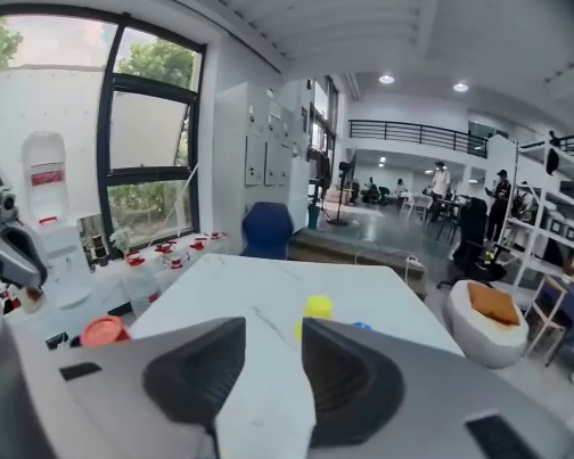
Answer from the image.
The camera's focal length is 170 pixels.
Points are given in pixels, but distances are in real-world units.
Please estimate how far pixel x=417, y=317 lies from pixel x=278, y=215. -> About 1.21 meters
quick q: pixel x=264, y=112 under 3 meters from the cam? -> Yes
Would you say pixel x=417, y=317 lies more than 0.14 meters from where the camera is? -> Yes
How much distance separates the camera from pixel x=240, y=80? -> About 1.57 meters
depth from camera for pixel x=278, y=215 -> About 1.44 meters
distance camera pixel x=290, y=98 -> About 2.54 meters
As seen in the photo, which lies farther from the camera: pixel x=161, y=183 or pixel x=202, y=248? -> Pixel x=161, y=183
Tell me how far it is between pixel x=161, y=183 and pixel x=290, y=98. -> About 2.48 meters
